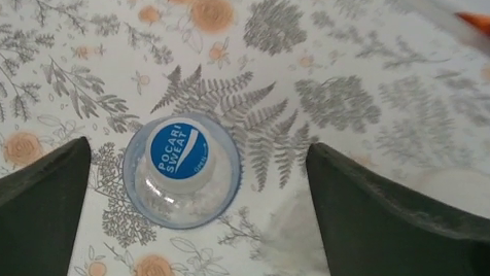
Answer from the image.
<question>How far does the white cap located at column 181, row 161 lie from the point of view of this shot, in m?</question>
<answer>About 0.173 meters from the camera.</answer>
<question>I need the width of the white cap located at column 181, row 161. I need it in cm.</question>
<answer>About 3.1 centimeters.</answer>
